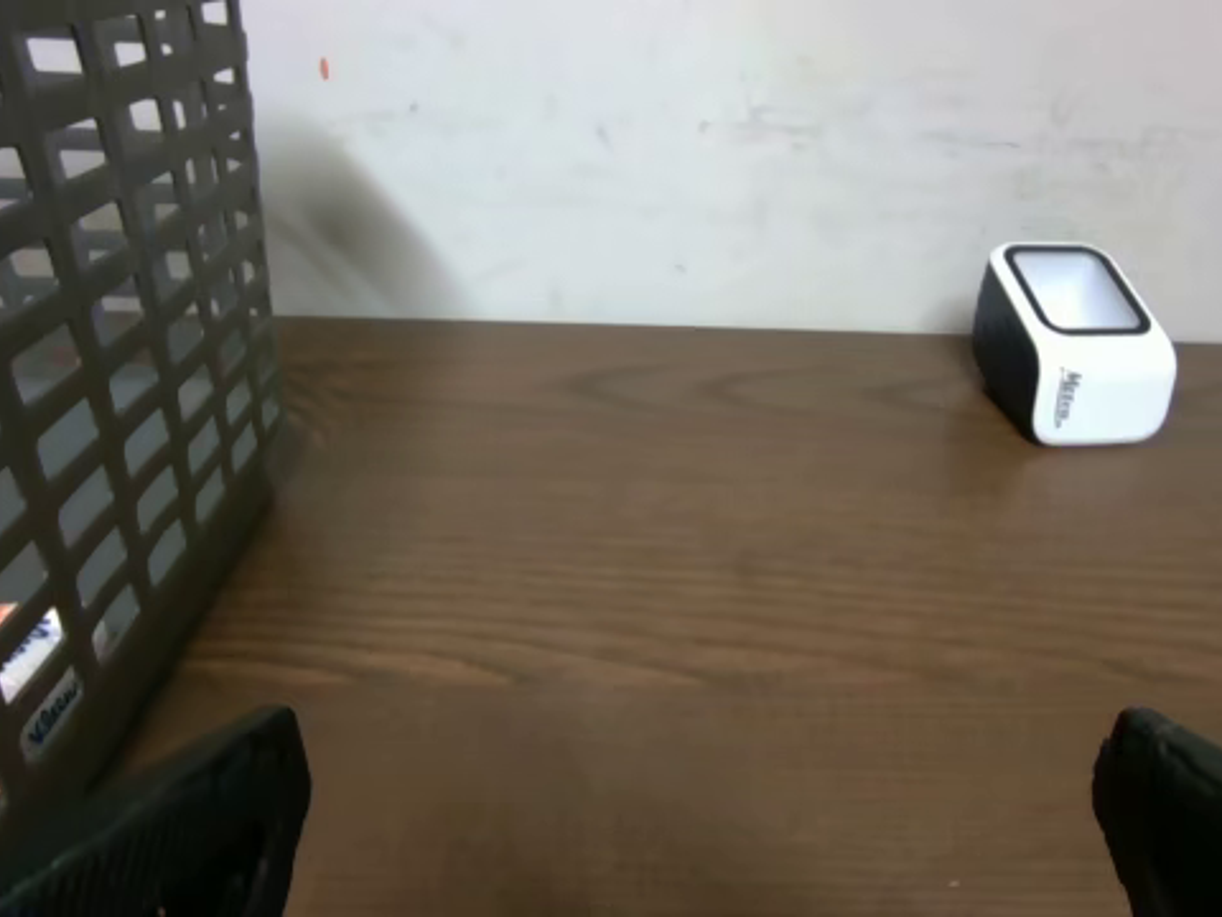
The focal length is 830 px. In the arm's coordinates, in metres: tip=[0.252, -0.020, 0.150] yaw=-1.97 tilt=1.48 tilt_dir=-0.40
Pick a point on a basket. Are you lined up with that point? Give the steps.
Basket: pixel (80, 411)
Spot straight below the gripper: below the image
Offset right in the image ≈ -0.178 m
Offset up in the image ≈ 0.145 m
Image right, in the arm's axes = (cos(yaw), sin(yaw)) = (cos(-1.97), sin(-1.97)) = (-0.389, -0.921)
Image up, in the arm's axes = (-sin(yaw), cos(yaw)) = (0.921, -0.389)
Move = offset right × image right + offset up × image up = -0.178 × (-0.389, -0.921) + 0.145 × (0.921, -0.389) = (0.203, 0.108) m
New position = tip + move = (0.252, -0.020) + (0.203, 0.108) = (0.455, 0.088) m
Distance to move = √(0.203² + 0.108²) = 0.230 m
Lined up (within 0.02 m)? 0.230 ≥ 0.02, so no
